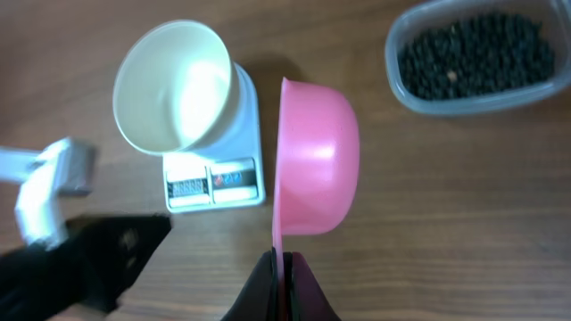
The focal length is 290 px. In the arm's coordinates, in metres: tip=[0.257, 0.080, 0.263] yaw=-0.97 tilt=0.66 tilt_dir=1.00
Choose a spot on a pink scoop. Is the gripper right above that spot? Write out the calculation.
Pink scoop: pixel (318, 134)
Spot straight below the gripper: (347, 226)
Error right in the picture: about 0.013 m (measured in the arm's xy plane; from this camera angle, the point appears left of the landing spot)
Error up in the picture: about 0.043 m
Picture right, in the arm's axes = (cos(yaw), sin(yaw)) = (cos(-0.97), sin(-0.97)) = (0.565, -0.825)
Picture up, in the arm's axes = (-sin(yaw), cos(yaw)) = (0.825, 0.565)
Move = error right * picture right + error up * picture up = 0.013 * (0.565, -0.825) + 0.043 * (0.825, 0.565) = (0.043, 0.014) m
Goal = tip + move = (0.257, 0.080) + (0.043, 0.014) = (0.300, 0.094) m
Distance to move = sqrt(0.043^2 + 0.014^2) = 0.045 m
Lined up (within 0.02 m)? 0.045 >= 0.02, so no
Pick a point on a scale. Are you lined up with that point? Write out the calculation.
Scale: pixel (212, 173)
Spot straight below the gripper: (347, 226)
Error right in the picture: about -0.179 m
Error up in the picture: about 0.069 m
Picture right, in the arm's axes = (cos(yaw), sin(yaw)) = (cos(-0.97), sin(-0.97)) = (0.565, -0.825)
Picture up, in the arm's axes = (-sin(yaw), cos(yaw)) = (0.825, 0.565)
Move = error right * picture right + error up * picture up = -0.179 * (0.565, -0.825) + 0.069 * (0.825, 0.565) = (-0.044, 0.187) m
Goal = tip + move = (0.257, 0.080) + (-0.044, 0.187) = (0.213, 0.267) m
Distance to move = sqrt((-0.044)^2 + 0.187^2) = 0.192 m
Lined up (within 0.02 m)? 0.192 >= 0.02, so no
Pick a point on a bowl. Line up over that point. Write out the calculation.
Bowl: pixel (434, 13)
Spot straight below the gripper: (347, 226)
Error right in the picture: about 0.100 m
Error up in the picture: about 0.221 m
Picture right, in the arm's axes = (cos(yaw), sin(yaw)) = (cos(-0.97), sin(-0.97)) = (0.565, -0.825)
Picture up, in the arm's axes = (-sin(yaw), cos(yaw)) = (0.825, 0.565)
Move = error right * picture right + error up * picture up = 0.100 * (0.565, -0.825) + 0.221 * (0.825, 0.565) = (0.239, 0.042) m
Goal = tip + move = (0.257, 0.080) + (0.239, 0.042) = (0.496, 0.122) m
Distance to move = sqrt(0.239^2 + 0.042^2) = 0.243 m
Already lined up (within 0.02 m)? 0.243 >= 0.02, so no
